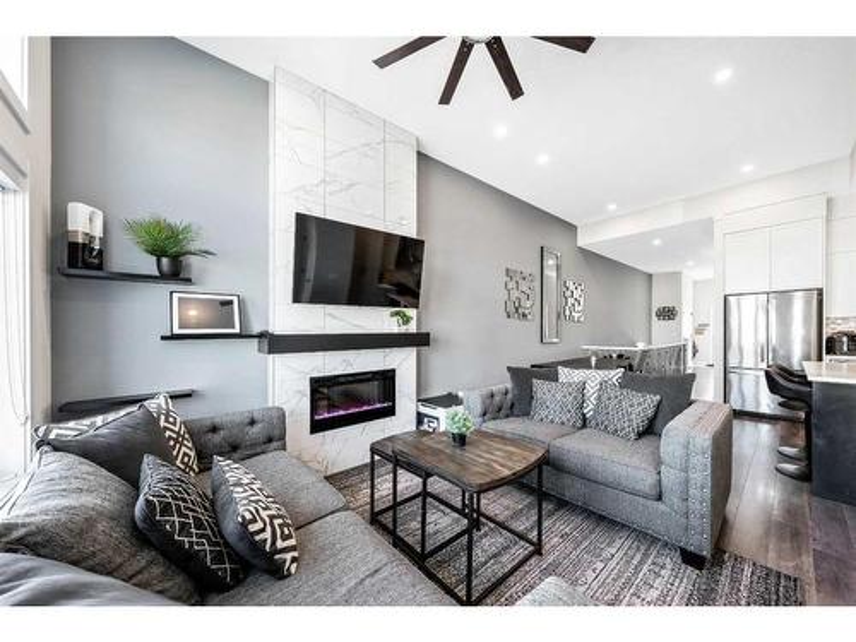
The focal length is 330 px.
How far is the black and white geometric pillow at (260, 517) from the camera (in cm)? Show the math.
Edges: (211, 469), (296, 571)
Real size ≈ 40.9 cm
Apparent size = √((296 - 211)² + (571 - 469)²) = 133 px
Distance = focal length × real size / apparent size = 330 × 40.9 / 133 = 101.5 cm
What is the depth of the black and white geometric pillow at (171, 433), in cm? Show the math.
Edges: (154, 396), (196, 474)
Real size ≈ 42.3 cm
Apparent size = √((196 - 154)² + (474 - 396)²) = 89 px
Distance = focal length × real size / apparent size = 330 × 42.3 / 89 = 156.8 cm
